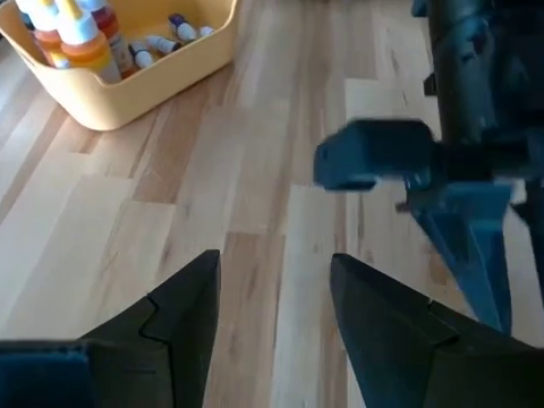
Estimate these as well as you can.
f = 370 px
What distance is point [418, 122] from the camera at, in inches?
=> About 6 in
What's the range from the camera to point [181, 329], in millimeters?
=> About 64 mm
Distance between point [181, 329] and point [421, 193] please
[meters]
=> About 0.15 m
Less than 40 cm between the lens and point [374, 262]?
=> Yes
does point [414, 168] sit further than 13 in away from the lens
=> No
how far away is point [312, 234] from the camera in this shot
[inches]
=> About 11 in
